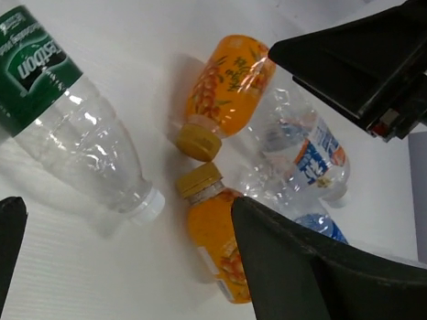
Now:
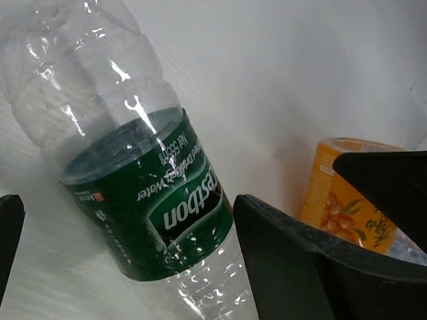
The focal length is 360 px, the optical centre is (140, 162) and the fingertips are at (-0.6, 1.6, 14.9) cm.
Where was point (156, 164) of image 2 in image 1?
out of view
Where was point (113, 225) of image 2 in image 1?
out of view
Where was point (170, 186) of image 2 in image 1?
[16, 46]
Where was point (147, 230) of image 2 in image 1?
[11, 82]
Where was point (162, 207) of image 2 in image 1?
[15, 61]
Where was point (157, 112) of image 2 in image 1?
out of view
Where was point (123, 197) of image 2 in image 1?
out of view
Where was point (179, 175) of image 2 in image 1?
[21, 39]
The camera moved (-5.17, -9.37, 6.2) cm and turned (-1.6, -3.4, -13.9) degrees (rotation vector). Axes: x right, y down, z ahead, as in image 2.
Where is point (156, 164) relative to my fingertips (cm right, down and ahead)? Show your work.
In image 1: out of view, so can't triangulate
Depth ≈ 13.9 cm
Right of the camera = (x - centre x) · depth / focal length = (156 - 140) · 13.9 / 360 = 0.6 cm
Down from the camera = (y - centre y) · depth / focal length = (164 - 162) · 13.9 / 360 = 0.1 cm
From the fingertips = (right, down, depth) - fingertips = (0.6, 0.1, 13.9) - (-0.6, 1.6, 14.9) = (1.2, -1.5, -1.0) cm
Would closing now pinch that exact spot? maybe
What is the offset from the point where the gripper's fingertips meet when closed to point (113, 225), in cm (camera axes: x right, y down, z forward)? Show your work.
In image 1: out of view, so can't triangulate
Depth ≈ 14.4 cm
Right of the camera = (x - centre x) · depth / focal length = (113 - 140) · 14.4 / 360 = -1.1 cm
Down from the camera = (y - centre y) · depth / focal length = (225 - 162) · 14.4 / 360 = 2.5 cm
From the fingertips = (right, down, depth) - fingertips = (-1.1, 2.5, 14.4) - (-0.6, 1.6, 14.9) = (-0.5, 0.9, -0.5) cm
Would closing now pinch that exact spot? yes
